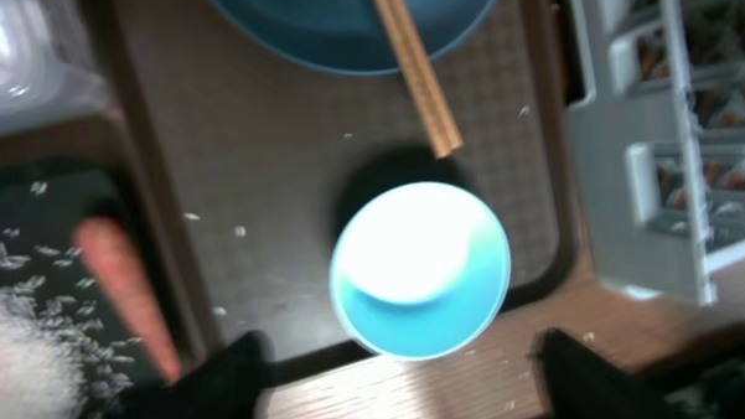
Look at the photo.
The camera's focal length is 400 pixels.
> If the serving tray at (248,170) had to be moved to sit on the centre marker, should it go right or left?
Right
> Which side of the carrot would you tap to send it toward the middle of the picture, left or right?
Left
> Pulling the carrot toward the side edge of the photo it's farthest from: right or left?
Right
